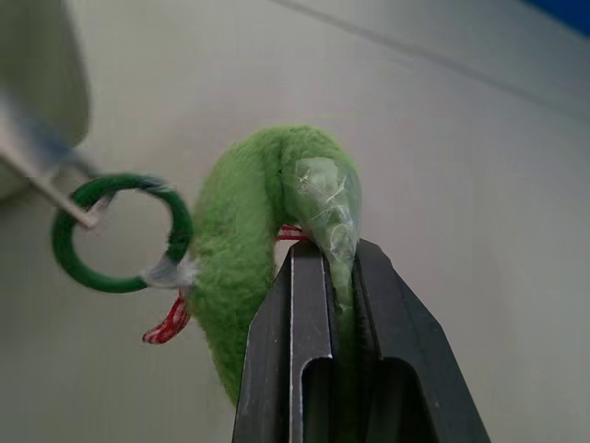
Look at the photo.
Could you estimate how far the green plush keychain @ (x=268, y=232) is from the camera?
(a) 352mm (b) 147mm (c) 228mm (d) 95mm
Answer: (d) 95mm
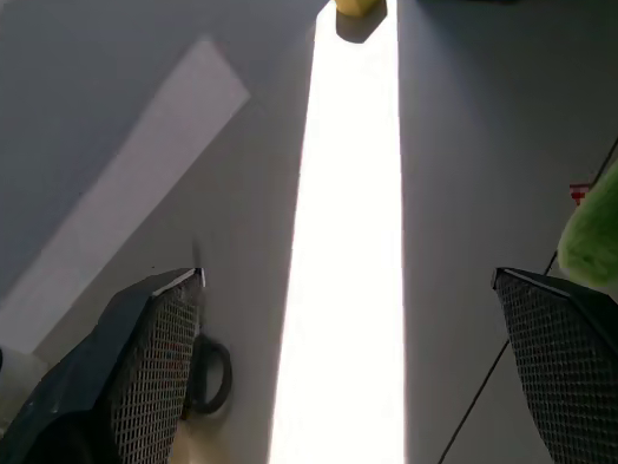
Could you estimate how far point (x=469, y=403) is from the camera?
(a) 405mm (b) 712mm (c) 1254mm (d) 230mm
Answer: (d) 230mm
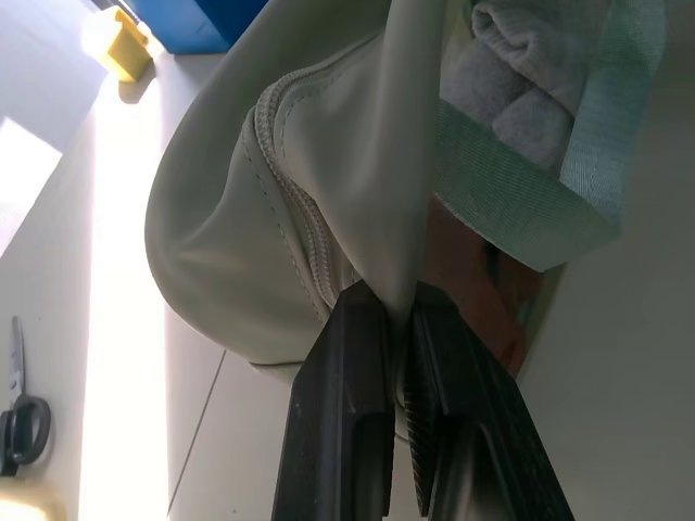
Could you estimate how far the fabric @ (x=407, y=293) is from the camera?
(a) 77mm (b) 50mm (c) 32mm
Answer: (a) 77mm
